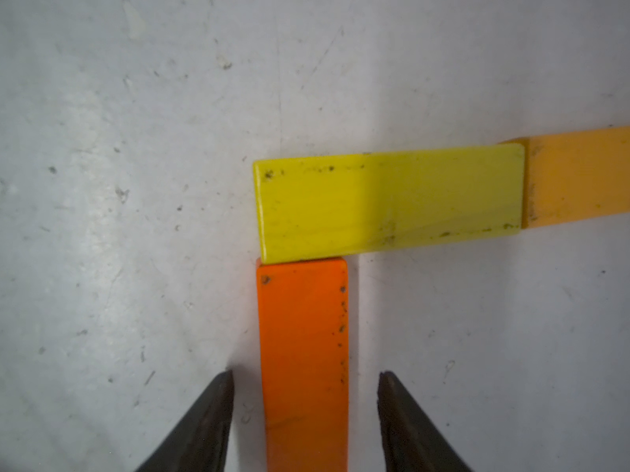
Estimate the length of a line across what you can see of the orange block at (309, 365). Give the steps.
Actual size ≈ 2.8 cm
Edges: (261, 366), (348, 365)
Apparent size = sqrt((348 - 261)^2 + (366 - 365)^2) = 87 px
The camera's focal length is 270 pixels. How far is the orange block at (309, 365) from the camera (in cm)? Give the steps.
Depth = focal length * actual size / apparent size = 270 * 2.8 / 87 = 8.7 cm
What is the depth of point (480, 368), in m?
0.113
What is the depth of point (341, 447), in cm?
9.1
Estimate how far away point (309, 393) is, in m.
0.086
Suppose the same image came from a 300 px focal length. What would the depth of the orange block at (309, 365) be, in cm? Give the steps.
Depth = focal length * actual size / apparent size = 300 * 2.8 / 87 = 9.7 cm
